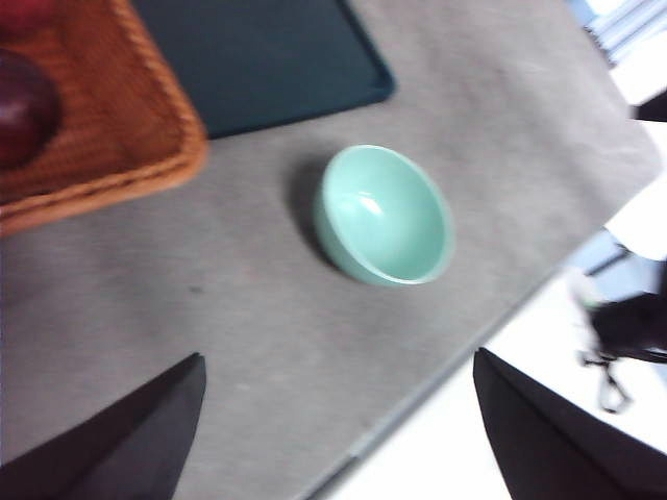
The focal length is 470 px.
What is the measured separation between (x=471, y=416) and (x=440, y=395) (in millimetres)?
36

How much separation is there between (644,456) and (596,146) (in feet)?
2.538

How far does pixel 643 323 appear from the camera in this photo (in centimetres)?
48.9

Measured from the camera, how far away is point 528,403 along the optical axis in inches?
3.63

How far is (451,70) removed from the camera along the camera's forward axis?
602 mm

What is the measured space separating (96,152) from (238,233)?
109mm

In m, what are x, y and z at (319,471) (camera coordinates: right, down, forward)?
(-0.015, 0.153, 0.329)

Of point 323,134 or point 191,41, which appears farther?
point 323,134

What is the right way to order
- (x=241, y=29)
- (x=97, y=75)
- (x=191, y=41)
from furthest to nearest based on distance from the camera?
(x=241, y=29) → (x=191, y=41) → (x=97, y=75)

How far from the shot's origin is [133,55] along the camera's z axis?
1.004 ft

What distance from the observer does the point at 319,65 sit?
1.555 feet

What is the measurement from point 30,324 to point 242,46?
0.290 meters

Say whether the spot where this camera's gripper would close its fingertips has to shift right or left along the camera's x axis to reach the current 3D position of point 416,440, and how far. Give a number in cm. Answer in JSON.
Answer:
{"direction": "right", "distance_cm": 5.9}

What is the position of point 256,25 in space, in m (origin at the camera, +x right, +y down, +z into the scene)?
(-0.080, -0.212, 0.449)

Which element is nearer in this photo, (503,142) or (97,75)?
(97,75)

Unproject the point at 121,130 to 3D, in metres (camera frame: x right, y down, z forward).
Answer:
(-0.150, -0.082, 0.325)

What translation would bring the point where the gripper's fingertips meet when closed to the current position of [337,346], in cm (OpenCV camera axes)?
(-0.4, 4.6, 24.9)

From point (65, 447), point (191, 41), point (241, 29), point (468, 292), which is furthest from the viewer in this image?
point (468, 292)

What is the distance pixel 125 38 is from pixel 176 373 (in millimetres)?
276

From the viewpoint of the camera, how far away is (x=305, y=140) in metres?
0.433

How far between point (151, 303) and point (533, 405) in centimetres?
27.3

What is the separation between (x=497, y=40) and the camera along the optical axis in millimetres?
695

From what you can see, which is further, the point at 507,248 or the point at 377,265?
the point at 507,248

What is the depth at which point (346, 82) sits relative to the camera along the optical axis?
48.6 cm

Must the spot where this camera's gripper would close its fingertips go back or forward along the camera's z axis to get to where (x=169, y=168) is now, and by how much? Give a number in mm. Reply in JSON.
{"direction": "forward", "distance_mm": 163}

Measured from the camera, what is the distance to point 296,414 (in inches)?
13.20

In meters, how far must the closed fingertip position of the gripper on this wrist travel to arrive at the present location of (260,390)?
0.223
